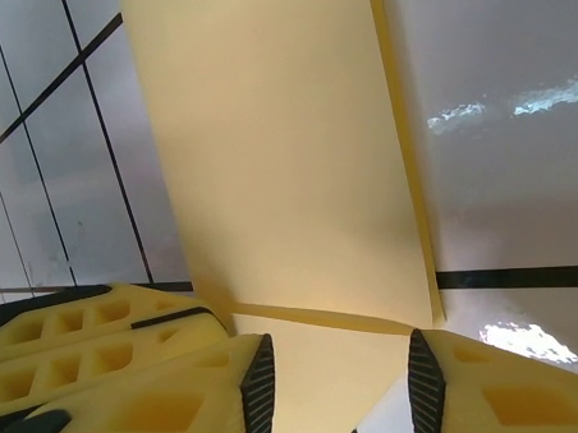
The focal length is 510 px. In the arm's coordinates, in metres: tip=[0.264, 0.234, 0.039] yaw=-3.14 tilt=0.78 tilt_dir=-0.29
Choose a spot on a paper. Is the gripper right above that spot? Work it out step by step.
Paper: at (267, 141)
Going straight down, the gripper lands at: (424, 303)
Gap right in the picture ≈ -0.049 m
Gap up in the picture ≈ 0.031 m
Picture right, in the arm's axes = (cos(yaw), sin(yaw)) = (cos(-3.14), sin(-3.14)) = (-1.000, -0.002)
Picture up, in the arm's axes = (-sin(yaw), cos(yaw)) = (0.002, -1.000)
Move = gap right × picture right + gap up × picture up = -0.049 × (-1.000, -0.002) + 0.031 × (0.002, -1.000) = (0.049, -0.031) m
Target = tip + move = (0.264, 0.234) + (0.049, -0.031) = (0.313, 0.203) m
Length of the move = √(0.049² + (-0.031)²) = 0.058 m
Lined up (within 0.02 m)? 0.058 ≥ 0.02, so no
